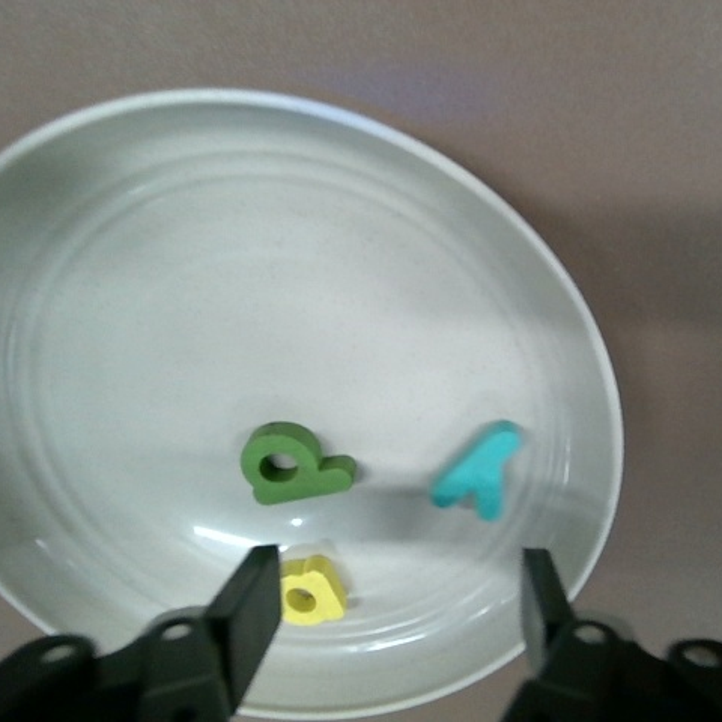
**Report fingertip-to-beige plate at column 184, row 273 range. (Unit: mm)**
roughly 105 millimeters

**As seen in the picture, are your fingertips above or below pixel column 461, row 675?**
above

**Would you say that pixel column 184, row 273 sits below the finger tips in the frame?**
no

